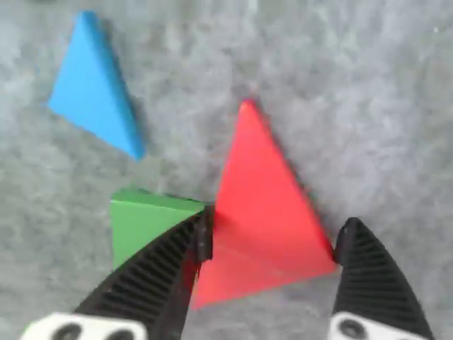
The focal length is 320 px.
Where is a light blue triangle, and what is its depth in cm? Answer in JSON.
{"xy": [93, 88], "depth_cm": 10.5}
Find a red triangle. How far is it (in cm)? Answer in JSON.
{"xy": [262, 205], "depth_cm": 11.6}
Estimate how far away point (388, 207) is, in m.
0.121
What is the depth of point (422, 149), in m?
0.110
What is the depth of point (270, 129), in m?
0.112
